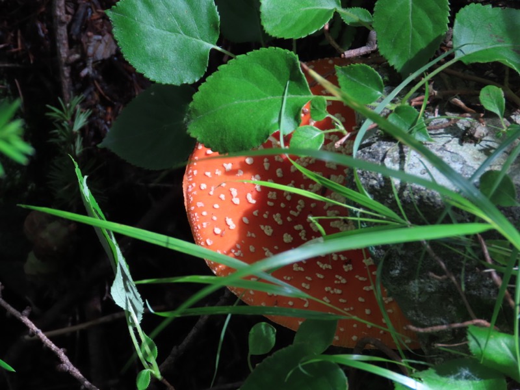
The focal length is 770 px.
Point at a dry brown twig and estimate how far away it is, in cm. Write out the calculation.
Pixel: (450, 326)
Edge pixels: (407, 328), (495, 326)
Span in pixels = √((495 - 407)² + (328 - 326)²) = 88 px
Physical span ≈ 4.1 cm
Depth = focal length · physical span / span in pixels = 770 · 4.1 / 88 = 35.9 cm
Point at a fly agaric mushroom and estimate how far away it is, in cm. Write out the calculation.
Pixel: (288, 226)
Edge pixels: (201, 144), (390, 345)
Span in pixels = √((390 - 201)² + (345 - 144)²) = 276 px
Physical span ≈ 16.4 cm
Depth = focal length · physical span / span in pixels = 770 · 16.4 / 276 = 45.8 cm
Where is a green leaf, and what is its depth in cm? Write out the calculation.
Pixel: (114, 255)
Edge pixels: (73, 160), (139, 321)
Span in pixels = √((139 - 73)² + (321 - 160)²) = 174 px
Physical span ≈ 8.6 cm
Depth = focal length · physical span / span in pixels = 770 · 8.6 / 174 = 38.1 cm
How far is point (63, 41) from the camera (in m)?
0.55
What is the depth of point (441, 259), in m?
0.39
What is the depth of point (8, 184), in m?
0.58
